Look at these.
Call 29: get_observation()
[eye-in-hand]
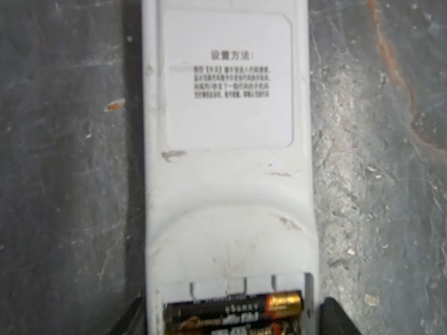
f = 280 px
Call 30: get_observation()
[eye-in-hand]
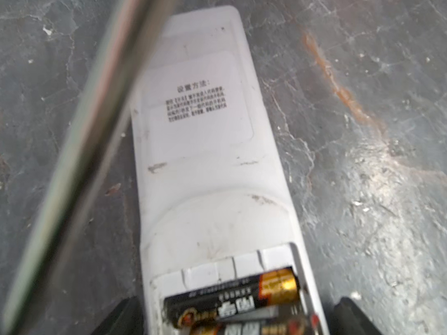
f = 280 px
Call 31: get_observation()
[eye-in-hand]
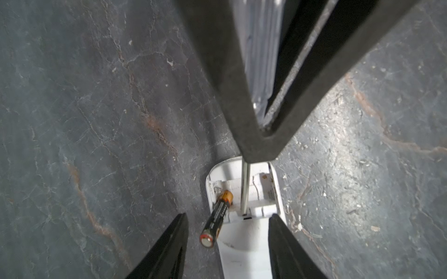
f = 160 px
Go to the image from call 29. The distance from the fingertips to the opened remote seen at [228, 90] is seven centimetres.
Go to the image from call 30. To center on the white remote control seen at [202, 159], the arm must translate left.
